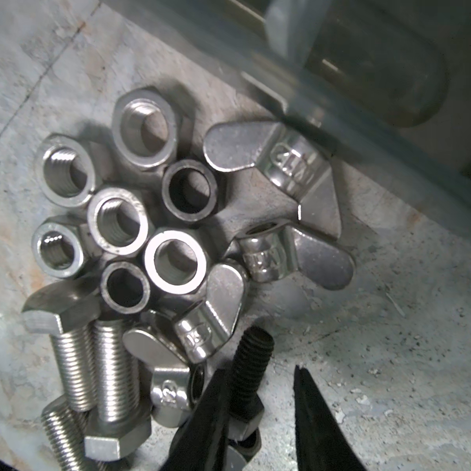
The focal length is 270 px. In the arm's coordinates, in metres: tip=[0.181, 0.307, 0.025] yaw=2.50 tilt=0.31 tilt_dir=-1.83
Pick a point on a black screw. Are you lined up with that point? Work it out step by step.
Black screw: at (253, 354)
Where the gripper would land: (258, 371)
Offset right in the picture ≈ -0.002 m
Offset up in the picture ≈ 0.006 m
Picture right, in the arm's axes = (cos(yaw), sin(yaw)) = (cos(2.50), sin(2.50)) = (-0.801, 0.598)
Picture up, in the arm's axes = (-sin(yaw), cos(yaw)) = (-0.598, -0.801)
Move = offset right * picture right + offset up * picture up = -0.002 * (-0.801, 0.598) + 0.006 * (-0.598, -0.801) = (-0.002, -0.006) m
Target = tip + move = (0.181, 0.307) + (-0.002, -0.006) = (0.179, 0.301) m
Distance to move = sqrt((-0.002)^2 + (-0.006)^2) = 0.006 m
Lined up (within 0.02 m)? 0.006 < 0.02, so yes
